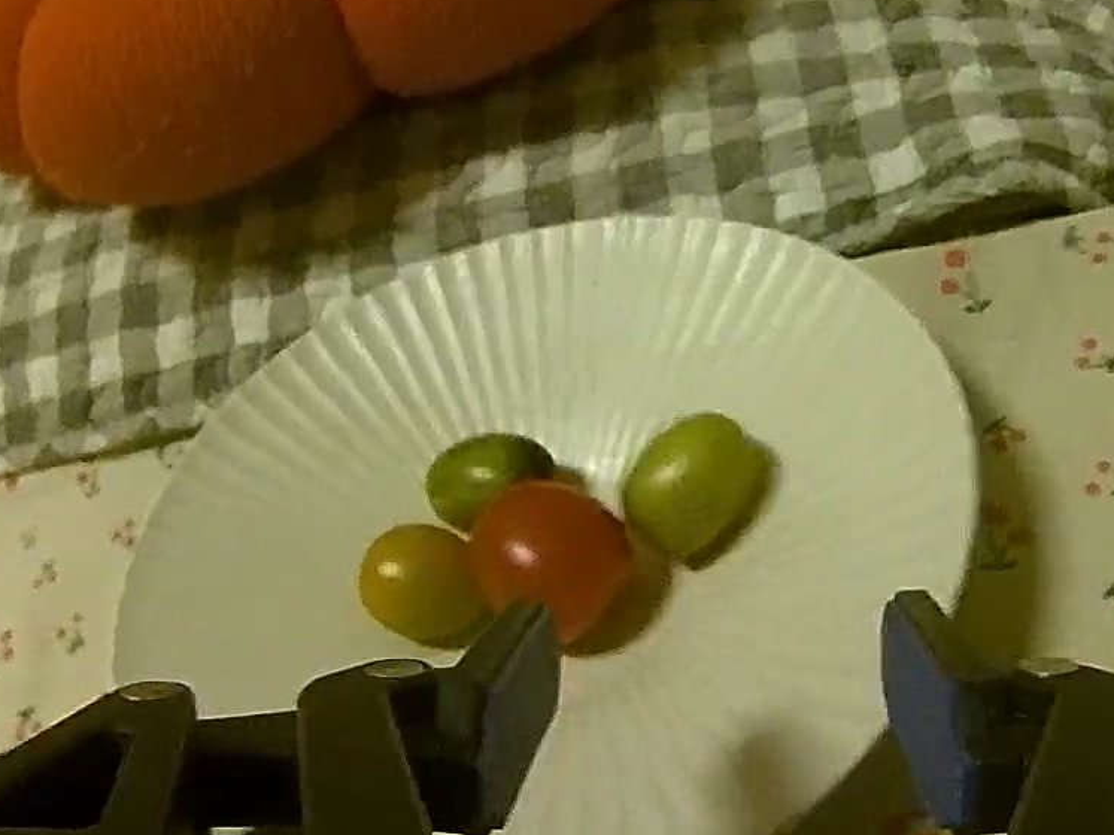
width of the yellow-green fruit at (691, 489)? 29 millimeters.
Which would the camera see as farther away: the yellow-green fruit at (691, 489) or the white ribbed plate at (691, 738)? The yellow-green fruit.
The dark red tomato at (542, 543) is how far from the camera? 248 millimeters.
